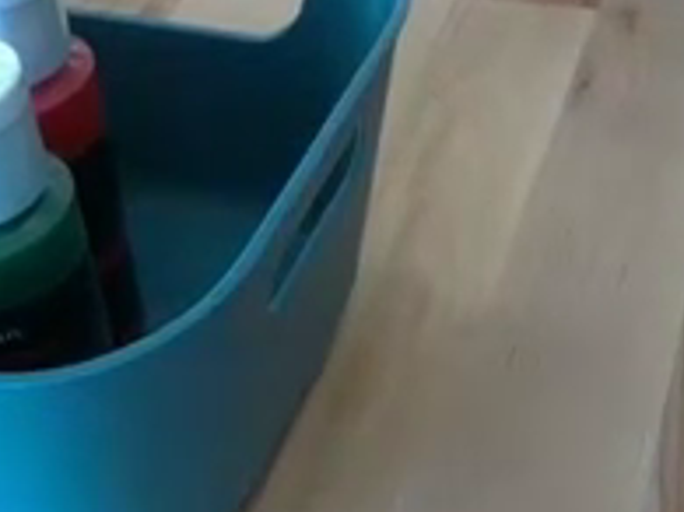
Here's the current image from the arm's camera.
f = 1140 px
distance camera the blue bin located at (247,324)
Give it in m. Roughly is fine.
0.19 m
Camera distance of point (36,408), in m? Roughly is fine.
0.16 m
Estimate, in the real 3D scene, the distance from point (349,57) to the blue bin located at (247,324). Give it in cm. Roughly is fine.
9 cm
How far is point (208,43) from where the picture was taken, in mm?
277 mm
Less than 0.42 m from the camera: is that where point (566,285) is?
yes
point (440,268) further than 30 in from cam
no
